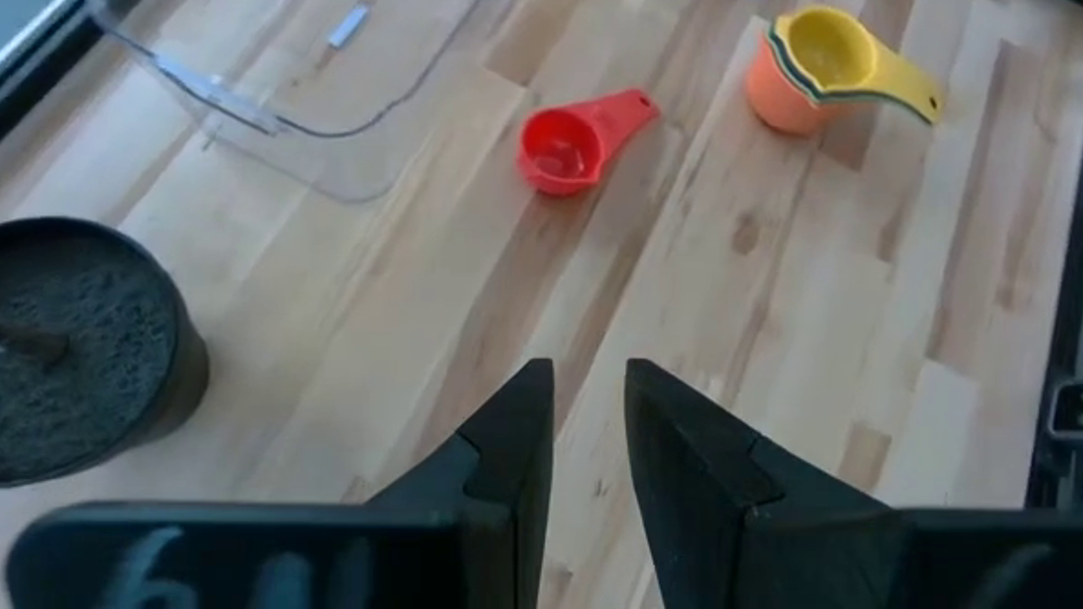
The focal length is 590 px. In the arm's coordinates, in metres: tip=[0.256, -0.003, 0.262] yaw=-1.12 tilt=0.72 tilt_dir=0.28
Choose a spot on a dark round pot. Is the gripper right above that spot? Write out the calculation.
Dark round pot: at (55, 280)
Spot straight below the gripper: (493, 470)
Error right in the picture ≈ -0.219 m
Error up in the picture ≈ 0.080 m
Picture right, in the arm's axes = (cos(yaw), sin(yaw)) = (cos(-1.12), sin(-1.12)) = (0.436, -0.900)
Picture up, in the arm's axes = (-sin(yaw), cos(yaw)) = (0.900, 0.436)
Move = error right × picture right + error up × picture up = -0.219 × (0.436, -0.900) + 0.080 × (0.900, 0.436) = (-0.023, 0.232) m
Goal = tip + move = (0.256, -0.003) + (-0.023, 0.232) = (0.233, 0.229) m
Length of the move = √((-0.023)² + 0.232²) = 0.233 m
Lined up (within 0.02 m)? 0.233 ≥ 0.02, so no
